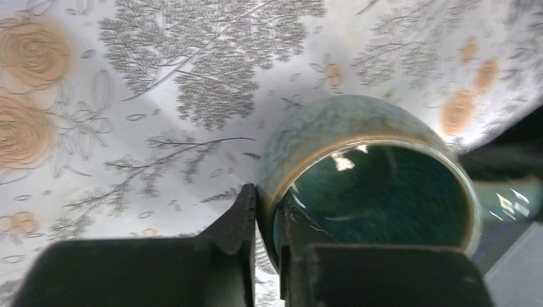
<question>Point (285, 36) closer than 8 centimetres to the lens? Return a boolean.</question>
<answer>False</answer>
<question>For point (294, 93) and point (310, 128), which is farther from the camera?</question>
<answer>Point (294, 93).</answer>
<question>How far from the camera would you say point (394, 227) is? [cm]</question>
<answer>16.0 centimetres.</answer>
<question>What depth would a depth sensor at the camera report for point (512, 60)? [cm]</question>
<answer>25.8 centimetres.</answer>
<question>Say the depth of point (176, 106). [cm]</question>
<answer>16.0 centimetres.</answer>
<question>does point (255, 62) sit further than 7 centimetres away from the lens
Return a boolean.</question>
<answer>True</answer>
